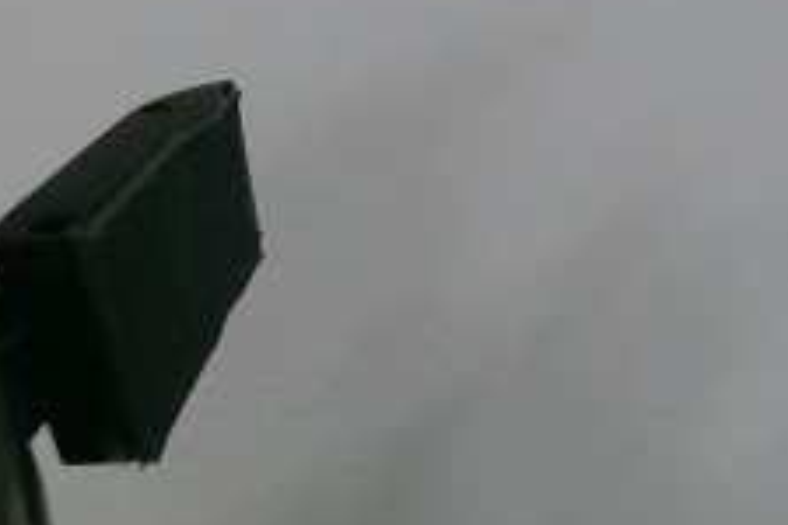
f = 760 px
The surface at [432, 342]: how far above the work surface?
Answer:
~0.000 m
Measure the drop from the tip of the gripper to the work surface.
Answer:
~0.063 m
